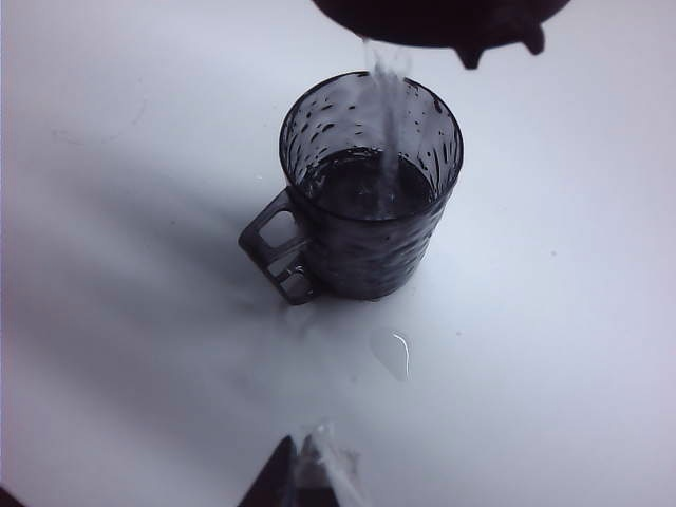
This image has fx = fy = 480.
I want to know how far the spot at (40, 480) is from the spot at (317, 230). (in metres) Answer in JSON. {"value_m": 0.184}
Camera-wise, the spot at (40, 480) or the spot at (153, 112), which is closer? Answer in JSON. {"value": "spot at (40, 480)"}
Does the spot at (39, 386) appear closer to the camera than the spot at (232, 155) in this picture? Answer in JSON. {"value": true}
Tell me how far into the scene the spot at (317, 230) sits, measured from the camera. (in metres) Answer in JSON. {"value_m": 0.199}
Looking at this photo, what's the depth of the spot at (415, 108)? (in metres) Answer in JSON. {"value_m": 0.216}
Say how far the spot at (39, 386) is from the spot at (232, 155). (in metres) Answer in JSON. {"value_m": 0.168}
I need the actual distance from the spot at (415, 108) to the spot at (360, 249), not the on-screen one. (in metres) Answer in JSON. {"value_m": 0.069}
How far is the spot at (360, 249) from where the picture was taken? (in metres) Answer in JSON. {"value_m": 0.205}
